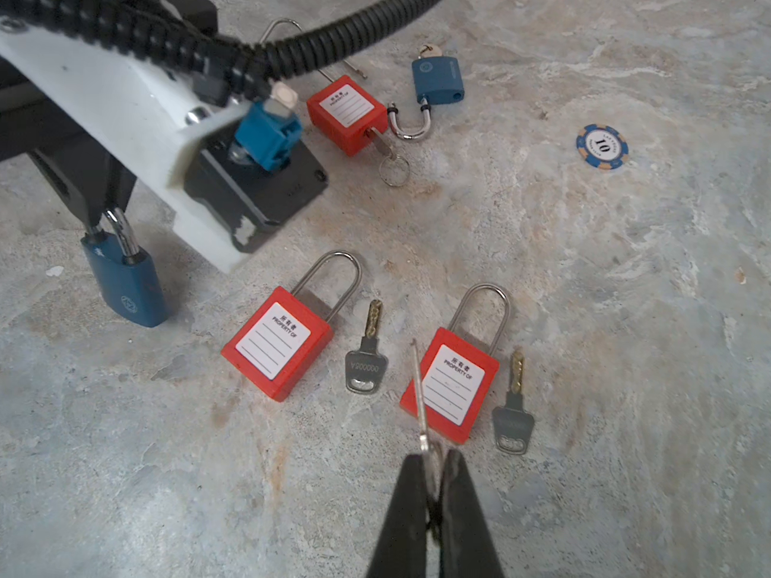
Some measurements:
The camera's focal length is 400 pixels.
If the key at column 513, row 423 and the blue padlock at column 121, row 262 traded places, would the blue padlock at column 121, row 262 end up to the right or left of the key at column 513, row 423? right
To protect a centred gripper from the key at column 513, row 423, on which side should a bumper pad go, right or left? right
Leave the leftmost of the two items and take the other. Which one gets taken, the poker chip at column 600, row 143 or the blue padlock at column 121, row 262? the poker chip
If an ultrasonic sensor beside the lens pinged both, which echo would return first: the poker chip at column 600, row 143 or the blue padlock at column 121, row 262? the blue padlock
